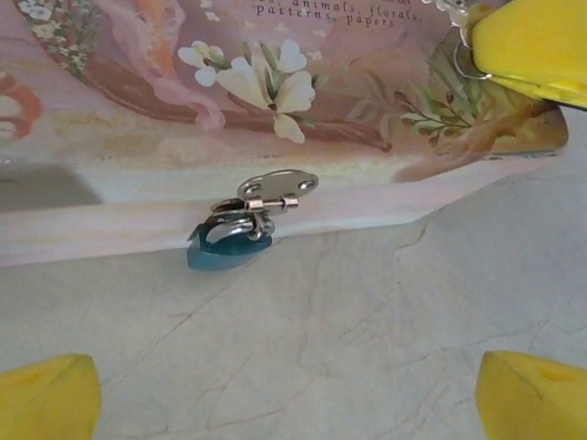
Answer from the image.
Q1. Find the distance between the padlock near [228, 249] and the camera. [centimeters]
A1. approximately 15.0 cm

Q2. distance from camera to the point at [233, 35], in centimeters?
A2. approximately 12.1 cm

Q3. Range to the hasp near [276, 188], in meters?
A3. approximately 0.126 m

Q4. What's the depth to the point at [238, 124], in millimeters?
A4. approximately 113 mm

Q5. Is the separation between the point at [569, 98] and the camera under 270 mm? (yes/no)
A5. yes

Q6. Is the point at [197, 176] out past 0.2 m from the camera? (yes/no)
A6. no

